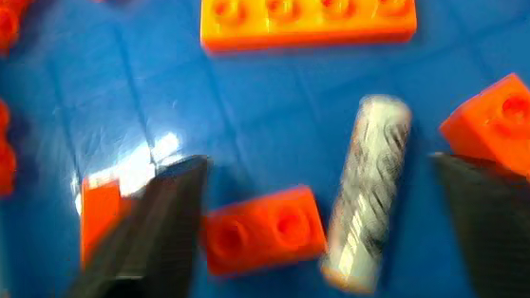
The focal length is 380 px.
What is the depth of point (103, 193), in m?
0.10
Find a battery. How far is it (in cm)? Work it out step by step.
Pixel: (369, 195)
Edge pixels: (339, 187), (393, 199)
Span in the image = √((393 − 339)² + (199 − 187)²) = 55 px
True span ≈ 1.4 cm
Depth = focal length × true span ÷ span in the image = 380 × 1.4 ÷ 55 = 9.7 cm
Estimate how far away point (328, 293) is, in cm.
9.9
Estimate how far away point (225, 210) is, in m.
0.10
